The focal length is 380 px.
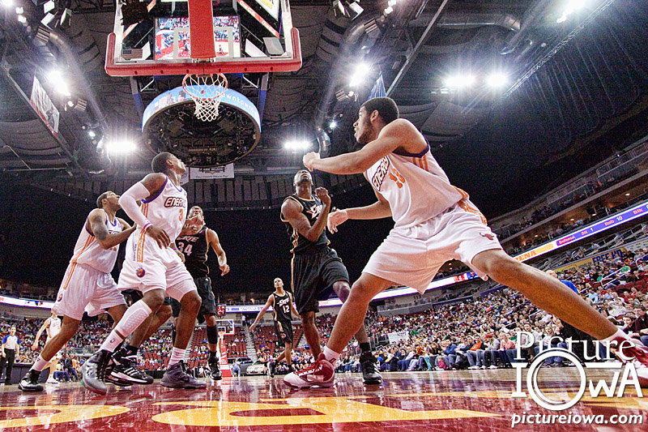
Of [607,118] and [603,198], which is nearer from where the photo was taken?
[607,118]

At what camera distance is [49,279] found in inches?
915

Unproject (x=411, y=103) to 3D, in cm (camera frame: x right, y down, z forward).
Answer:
(299, -387, 1309)

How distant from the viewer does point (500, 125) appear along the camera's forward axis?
690 inches

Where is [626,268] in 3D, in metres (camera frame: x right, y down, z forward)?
(10.23, 1.78, 12.88)

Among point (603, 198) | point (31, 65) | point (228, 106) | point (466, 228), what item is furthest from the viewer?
point (603, 198)

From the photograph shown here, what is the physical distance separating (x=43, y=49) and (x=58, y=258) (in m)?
17.4

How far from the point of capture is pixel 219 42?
4.97m

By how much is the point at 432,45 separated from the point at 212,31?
8.29 metres

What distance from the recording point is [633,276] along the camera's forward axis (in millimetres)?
11703

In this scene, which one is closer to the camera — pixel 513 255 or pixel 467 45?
pixel 467 45

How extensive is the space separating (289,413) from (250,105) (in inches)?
320

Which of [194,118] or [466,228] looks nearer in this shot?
[466,228]

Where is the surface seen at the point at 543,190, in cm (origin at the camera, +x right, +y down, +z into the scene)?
(1345, -154, 2330)

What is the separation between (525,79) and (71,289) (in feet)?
47.3

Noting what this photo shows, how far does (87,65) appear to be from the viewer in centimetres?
1140

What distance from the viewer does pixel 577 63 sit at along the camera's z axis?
1255 centimetres

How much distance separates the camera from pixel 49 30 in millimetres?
8836

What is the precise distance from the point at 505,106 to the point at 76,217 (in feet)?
76.8

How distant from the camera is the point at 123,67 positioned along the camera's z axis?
4699mm

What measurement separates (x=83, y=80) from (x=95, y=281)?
9.72m

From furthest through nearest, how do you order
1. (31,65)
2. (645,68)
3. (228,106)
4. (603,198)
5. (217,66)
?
(603,198), (645,68), (31,65), (228,106), (217,66)

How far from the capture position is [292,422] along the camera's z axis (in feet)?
3.97
